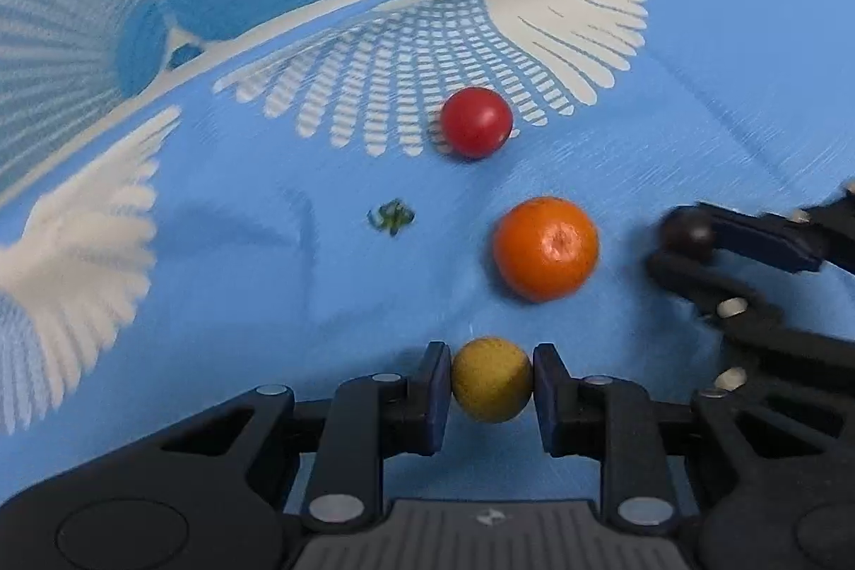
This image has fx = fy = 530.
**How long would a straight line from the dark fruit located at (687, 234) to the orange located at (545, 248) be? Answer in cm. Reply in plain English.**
Looks like 5.5 cm.

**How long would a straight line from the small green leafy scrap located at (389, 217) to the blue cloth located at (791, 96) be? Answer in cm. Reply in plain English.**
Looks like 22.8 cm.

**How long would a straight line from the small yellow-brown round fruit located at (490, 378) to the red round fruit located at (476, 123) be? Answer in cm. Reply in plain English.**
Looks like 12.6 cm.

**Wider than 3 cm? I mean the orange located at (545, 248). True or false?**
true

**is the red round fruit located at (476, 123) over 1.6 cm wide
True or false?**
true

